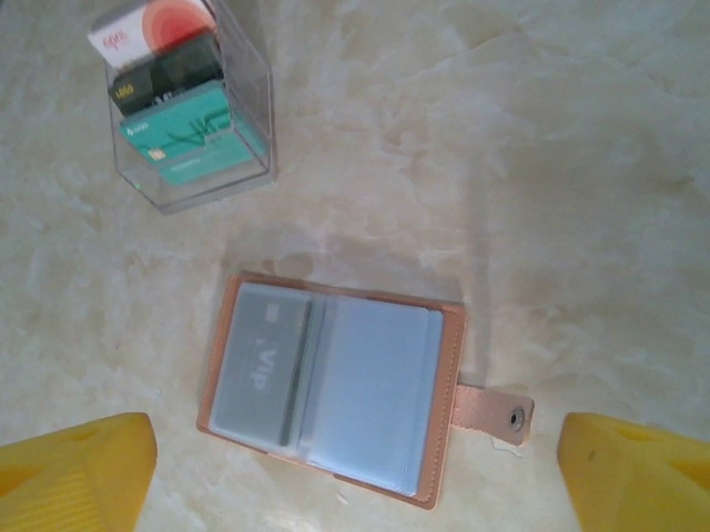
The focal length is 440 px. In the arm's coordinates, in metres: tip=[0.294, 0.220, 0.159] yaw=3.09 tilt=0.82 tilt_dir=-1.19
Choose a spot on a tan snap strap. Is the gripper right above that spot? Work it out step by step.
Tan snap strap: pixel (493, 410)
Spot straight below the gripper: (473, 409)
Error right in the picture ≈ 0.011 m
Error up in the picture ≈ 0.001 m
Picture right, in the arm's axes = (cos(yaw), sin(yaw)) = (cos(3.09), sin(3.09)) = (-0.999, 0.052)
Picture up, in the arm's axes = (-sin(yaw), cos(yaw)) = (-0.052, -0.999)
Move = error right * picture right + error up * picture up = 0.011 * (-0.999, 0.052) + 0.001 * (-0.052, -0.999) = (-0.011, 0.000) m
Goal = tip + move = (0.294, 0.220) + (-0.011, 0.000) = (0.283, 0.220) m
Distance to move = sqrt((-0.011)^2 + 0.000^2) = 0.011 m
Lined up (within 0.02 m)? 0.011 < 0.02, so yes
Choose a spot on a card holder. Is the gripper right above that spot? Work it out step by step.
Card holder: pixel (332, 388)
Spot straight below the gripper: (473, 409)
Error right in the picture ≈ -0.077 m
Error up in the picture ≈ 0.011 m
Picture right, in the arm's axes = (cos(yaw), sin(yaw)) = (cos(3.09), sin(3.09)) = (-0.999, 0.052)
Picture up, in the arm's axes = (-sin(yaw), cos(yaw)) = (-0.052, -0.999)
Move = error right * picture right + error up * picture up = -0.077 * (-0.999, 0.052) + 0.011 * (-0.052, -0.999) = (0.076, -0.015) m
Goal = tip + move = (0.294, 0.220) + (0.076, -0.015) = (0.370, 0.205) m
Distance to move = sqrt(0.076^2 + (-0.015)^2) = 0.077 m
Lined up (within 0.02 m)? 0.077 >= 0.02, so no
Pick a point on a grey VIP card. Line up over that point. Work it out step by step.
Grey VIP card: pixel (261, 360)
Spot straight below the gripper: (473, 409)
Error right in the picture ≈ -0.125 m
Error up in the picture ≈ 0.028 m
Picture right, in the arm's axes = (cos(yaw), sin(yaw)) = (cos(3.09), sin(3.09)) = (-0.999, 0.052)
Picture up, in the arm's axes = (-sin(yaw), cos(yaw)) = (-0.052, -0.999)
Move = error right * picture right + error up * picture up = -0.125 * (-0.999, 0.052) + 0.028 * (-0.052, -0.999) = (0.123, -0.034) m
Goal = tip + move = (0.294, 0.220) + (0.123, -0.034) = (0.417, 0.186) m
Distance to move = sqrt(0.123^2 + (-0.034)^2) = 0.128 m
Lined up before moving (within 0.02 m)? 0.128 >= 0.02, so no
